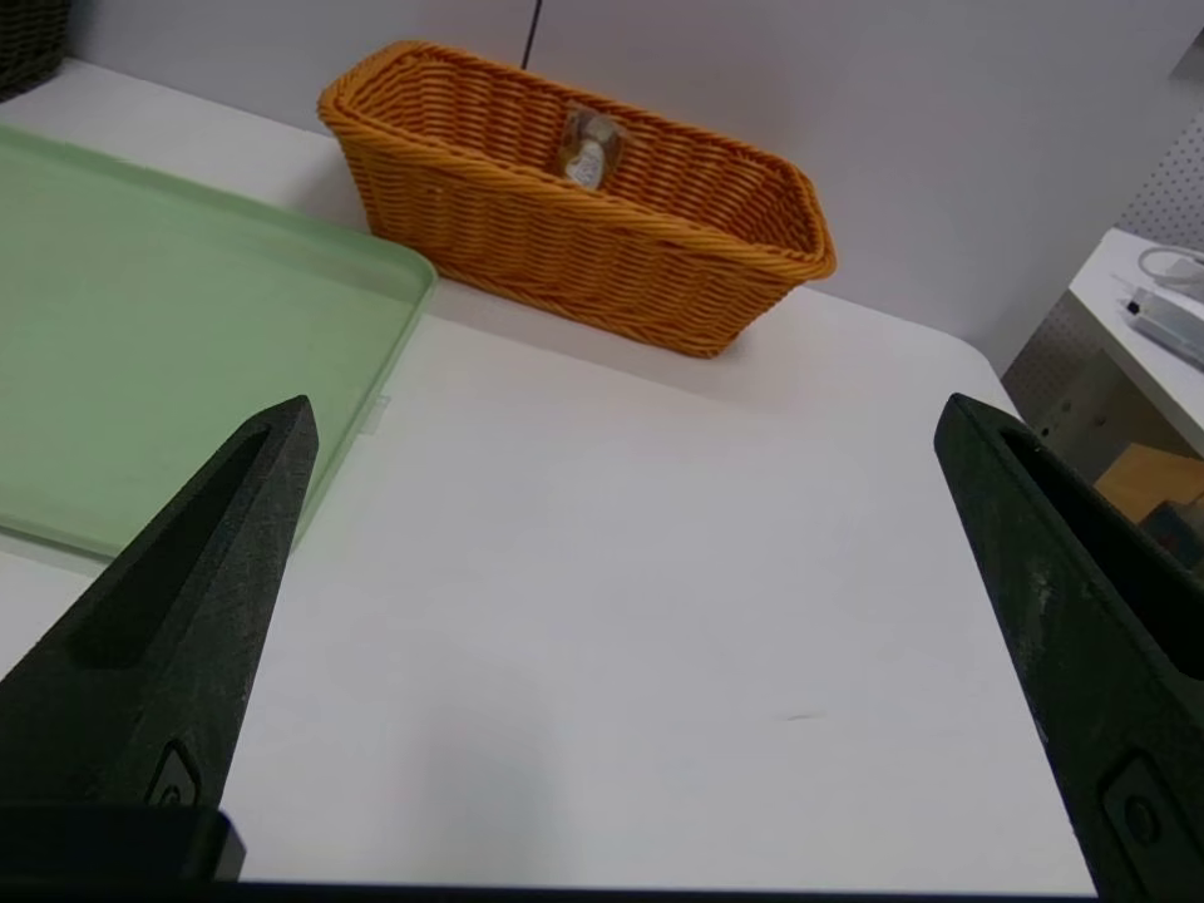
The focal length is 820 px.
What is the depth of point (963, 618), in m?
0.379
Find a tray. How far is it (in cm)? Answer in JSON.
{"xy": [36, 311], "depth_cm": 36.5}
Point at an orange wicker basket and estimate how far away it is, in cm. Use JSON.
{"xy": [661, 255], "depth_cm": 44.1}
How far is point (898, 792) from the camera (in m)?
0.294
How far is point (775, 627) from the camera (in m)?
0.342
